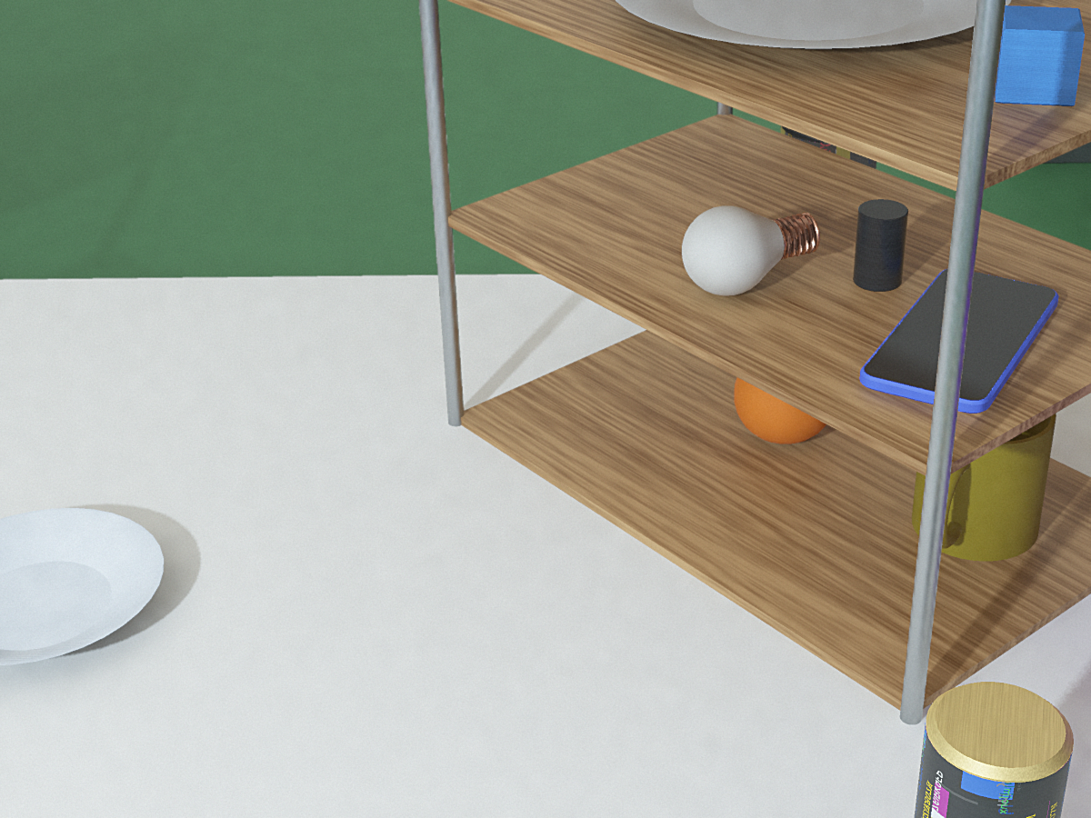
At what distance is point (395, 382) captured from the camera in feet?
4.230

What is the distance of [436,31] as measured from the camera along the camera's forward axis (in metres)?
1.078

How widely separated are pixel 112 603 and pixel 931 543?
0.508 m

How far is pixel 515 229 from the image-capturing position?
1.125 m

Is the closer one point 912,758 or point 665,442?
point 912,758

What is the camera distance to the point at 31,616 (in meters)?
1.048

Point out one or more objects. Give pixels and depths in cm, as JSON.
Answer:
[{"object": "block", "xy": [1039, 55], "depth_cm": 84.5}, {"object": "cylinder", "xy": [880, 244], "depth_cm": 101.7}]

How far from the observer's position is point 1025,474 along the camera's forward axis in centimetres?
103.3

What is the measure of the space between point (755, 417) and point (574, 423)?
0.138m

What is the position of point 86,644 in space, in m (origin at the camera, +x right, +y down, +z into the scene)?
(-0.272, 0.140, 0.994)

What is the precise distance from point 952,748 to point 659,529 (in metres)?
0.370

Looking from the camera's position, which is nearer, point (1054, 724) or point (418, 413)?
point (1054, 724)

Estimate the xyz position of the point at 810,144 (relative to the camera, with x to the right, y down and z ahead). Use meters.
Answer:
(0.203, -0.203, 1.286)

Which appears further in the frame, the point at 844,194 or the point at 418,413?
the point at 418,413

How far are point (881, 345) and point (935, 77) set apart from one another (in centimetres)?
15.6

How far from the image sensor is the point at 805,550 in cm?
107.9

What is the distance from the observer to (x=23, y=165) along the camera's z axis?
3.873m

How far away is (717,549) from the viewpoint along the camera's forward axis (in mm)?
1082
